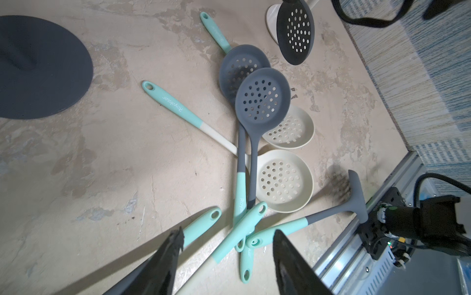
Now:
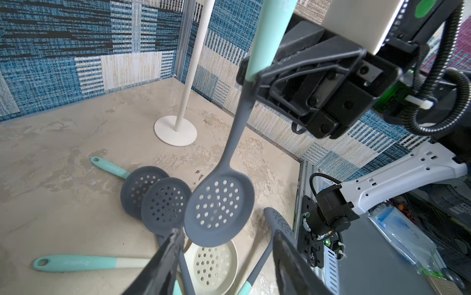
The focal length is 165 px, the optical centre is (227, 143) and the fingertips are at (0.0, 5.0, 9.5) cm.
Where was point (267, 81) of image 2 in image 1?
out of view
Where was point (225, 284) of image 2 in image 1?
[286, 206]
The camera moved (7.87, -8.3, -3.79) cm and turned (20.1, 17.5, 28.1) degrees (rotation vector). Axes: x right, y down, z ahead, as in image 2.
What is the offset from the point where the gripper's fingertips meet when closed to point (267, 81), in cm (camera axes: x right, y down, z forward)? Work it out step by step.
Same point in image 1: out of view, so can't triangulate
Depth by eye: about 10.7 cm
Right of the camera: about 2.5 cm
Down from the camera: about -3.8 cm
Offset = (right, down, depth) - fingertips = (2.5, -3.8, 10.7) - (0.0, 5.0, 9.5) = (2.5, -8.8, 1.2) cm
Is that point where the fingertips would close? no
